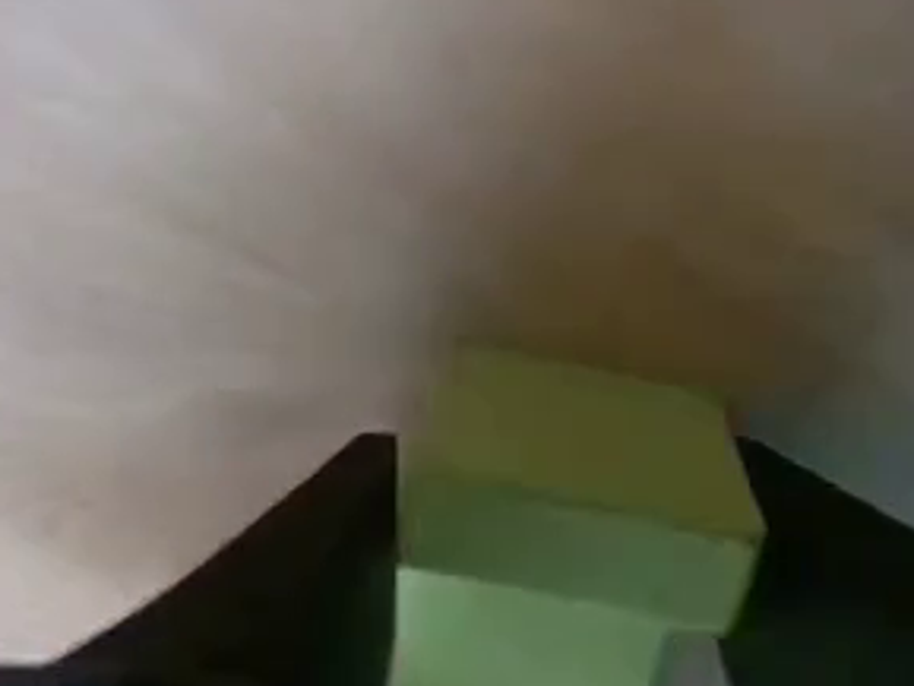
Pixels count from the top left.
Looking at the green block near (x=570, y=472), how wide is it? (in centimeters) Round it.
3
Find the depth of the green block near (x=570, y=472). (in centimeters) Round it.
9
